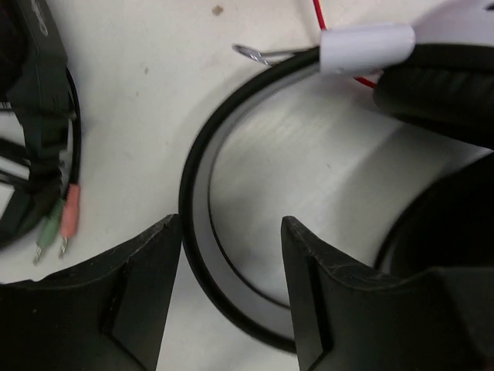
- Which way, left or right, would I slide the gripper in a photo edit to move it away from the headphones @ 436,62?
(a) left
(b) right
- a
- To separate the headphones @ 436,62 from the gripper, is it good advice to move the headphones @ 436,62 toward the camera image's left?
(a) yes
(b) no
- b
